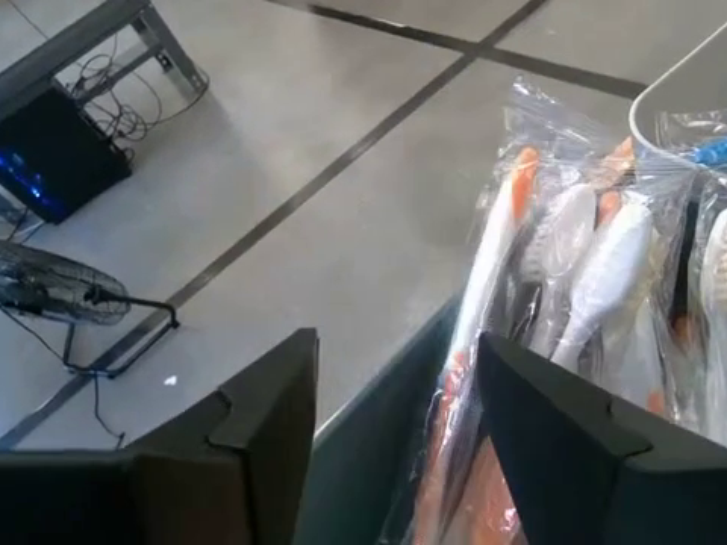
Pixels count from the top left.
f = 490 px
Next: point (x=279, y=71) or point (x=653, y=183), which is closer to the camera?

Point (x=653, y=183)

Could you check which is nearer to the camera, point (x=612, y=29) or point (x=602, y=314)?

Point (x=602, y=314)

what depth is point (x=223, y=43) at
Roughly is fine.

3.04m

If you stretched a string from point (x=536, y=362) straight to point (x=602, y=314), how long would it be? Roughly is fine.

0.05m

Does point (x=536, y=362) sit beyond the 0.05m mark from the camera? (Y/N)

Y

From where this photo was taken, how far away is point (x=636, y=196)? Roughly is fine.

0.13m

